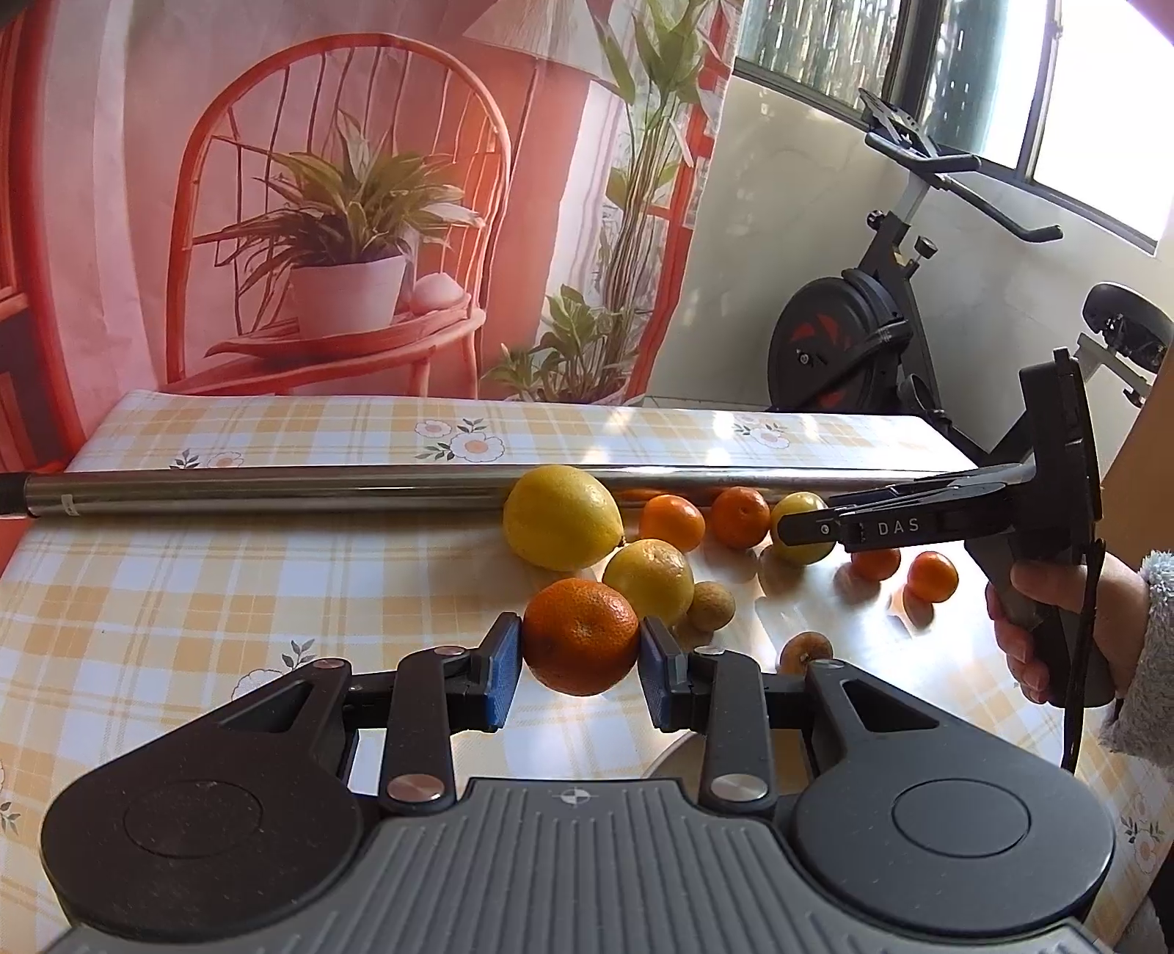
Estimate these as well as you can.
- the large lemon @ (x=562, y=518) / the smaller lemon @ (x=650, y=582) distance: 2.1 in.
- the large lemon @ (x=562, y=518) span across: 2.3 in.
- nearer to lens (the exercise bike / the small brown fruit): The small brown fruit.
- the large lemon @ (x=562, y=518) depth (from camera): 10.7 in.
